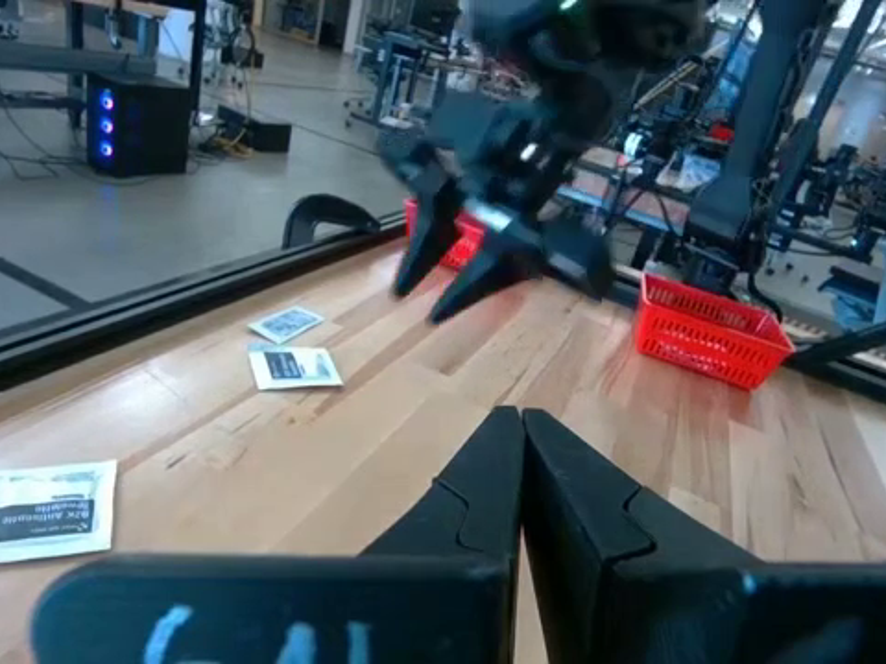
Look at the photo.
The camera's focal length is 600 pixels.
offset to the white packet at (45, 509), gripper frame (centimeters; positive means right and down and forward):
-20.5, 11.0, 12.8
